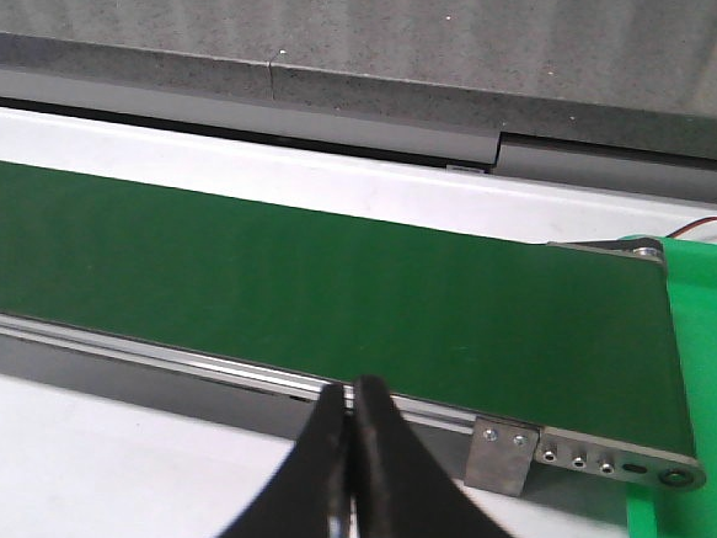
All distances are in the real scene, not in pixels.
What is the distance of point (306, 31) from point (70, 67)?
0.800 feet

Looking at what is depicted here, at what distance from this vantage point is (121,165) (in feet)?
2.02

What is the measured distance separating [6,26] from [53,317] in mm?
420

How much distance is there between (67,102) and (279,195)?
27.6 centimetres

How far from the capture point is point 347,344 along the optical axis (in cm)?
35.9

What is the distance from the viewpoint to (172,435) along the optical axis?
0.39 m

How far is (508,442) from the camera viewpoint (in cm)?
33.0

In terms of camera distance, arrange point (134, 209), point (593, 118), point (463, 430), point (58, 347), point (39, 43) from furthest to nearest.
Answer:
point (39, 43), point (593, 118), point (134, 209), point (58, 347), point (463, 430)

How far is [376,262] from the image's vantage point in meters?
0.41

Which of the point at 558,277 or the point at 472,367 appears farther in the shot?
the point at 558,277

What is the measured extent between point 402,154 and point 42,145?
0.38 meters

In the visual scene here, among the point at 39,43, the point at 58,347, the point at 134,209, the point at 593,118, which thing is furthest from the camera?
the point at 39,43

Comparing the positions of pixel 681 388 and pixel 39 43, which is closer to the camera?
pixel 681 388

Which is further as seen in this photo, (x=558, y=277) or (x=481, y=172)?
(x=481, y=172)

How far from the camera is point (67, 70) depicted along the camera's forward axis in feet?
2.04

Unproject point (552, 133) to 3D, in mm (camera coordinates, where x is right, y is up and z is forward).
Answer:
(173, 121, 545)

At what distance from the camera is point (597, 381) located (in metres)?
0.34

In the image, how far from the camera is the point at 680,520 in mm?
353

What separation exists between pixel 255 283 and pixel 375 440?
31.4cm

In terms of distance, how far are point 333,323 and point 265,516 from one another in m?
0.30

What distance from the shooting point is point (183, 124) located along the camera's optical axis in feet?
2.13

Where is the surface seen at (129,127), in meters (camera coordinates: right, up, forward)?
(-0.254, 0.157, 0.670)

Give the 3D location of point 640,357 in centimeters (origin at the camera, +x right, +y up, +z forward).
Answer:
(16.1, -5.1, 35.3)
